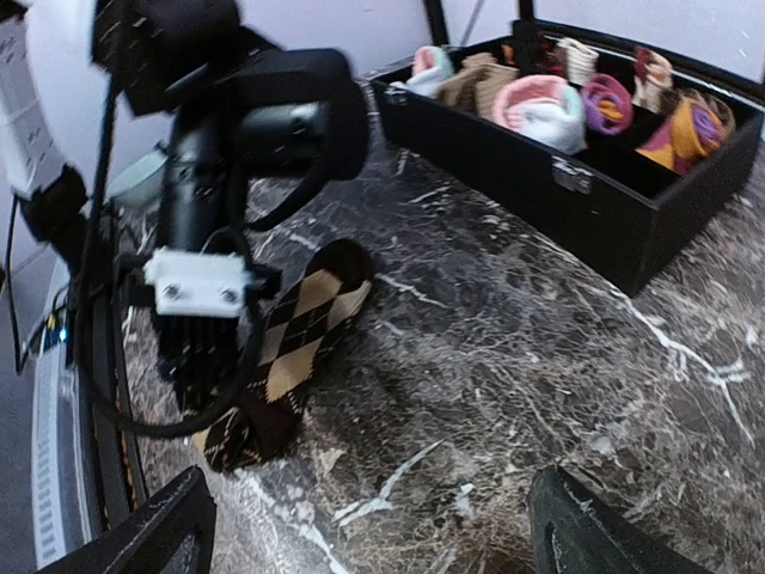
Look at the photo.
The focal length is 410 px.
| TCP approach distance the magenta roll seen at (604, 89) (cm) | 26 |
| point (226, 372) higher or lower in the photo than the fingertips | higher |
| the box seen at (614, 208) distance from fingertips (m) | 0.21 |
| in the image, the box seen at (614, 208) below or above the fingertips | above |
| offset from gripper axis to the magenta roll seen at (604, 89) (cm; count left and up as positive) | [-19, 12] |
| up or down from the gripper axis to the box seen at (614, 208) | up |
